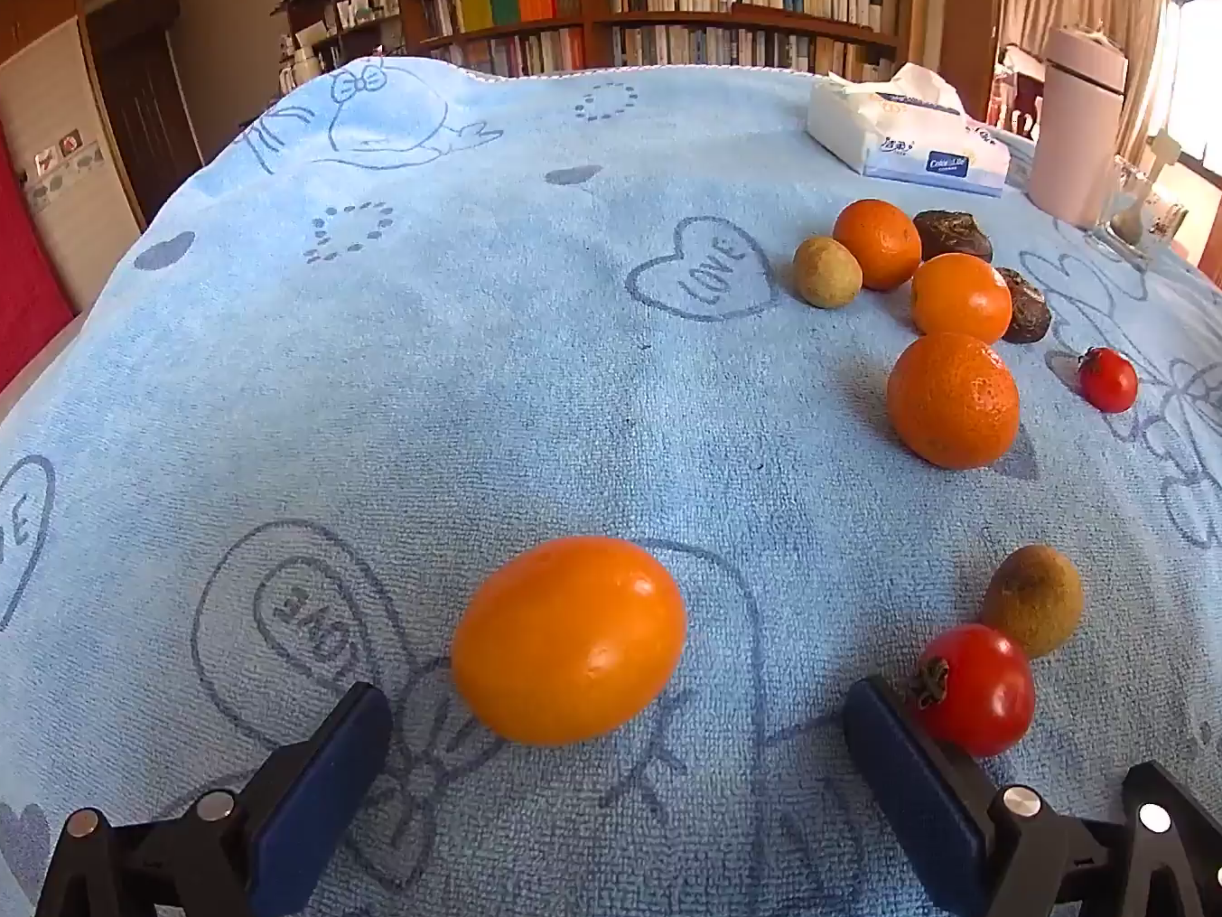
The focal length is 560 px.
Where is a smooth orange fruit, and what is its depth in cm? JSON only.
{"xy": [569, 639], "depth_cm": 8.8}
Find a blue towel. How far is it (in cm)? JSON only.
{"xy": [449, 321], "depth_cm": 18.9}
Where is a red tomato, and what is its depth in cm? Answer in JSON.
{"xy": [971, 691], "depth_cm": 8.7}
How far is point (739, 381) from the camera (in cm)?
16.4
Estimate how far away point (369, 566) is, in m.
0.13
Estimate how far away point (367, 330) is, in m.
0.19
